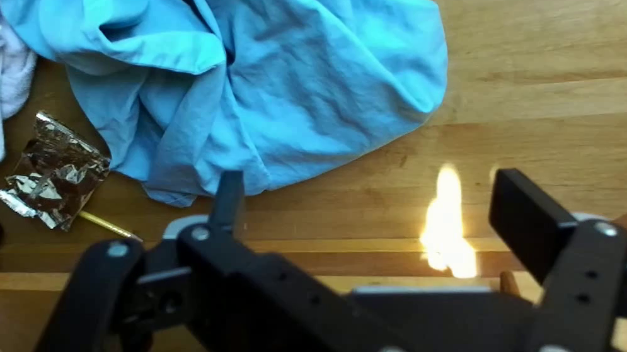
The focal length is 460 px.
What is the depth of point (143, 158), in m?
0.432
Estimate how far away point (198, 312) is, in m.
0.117
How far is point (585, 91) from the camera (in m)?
0.359
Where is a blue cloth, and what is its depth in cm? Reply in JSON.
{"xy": [258, 66], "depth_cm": 36.2}
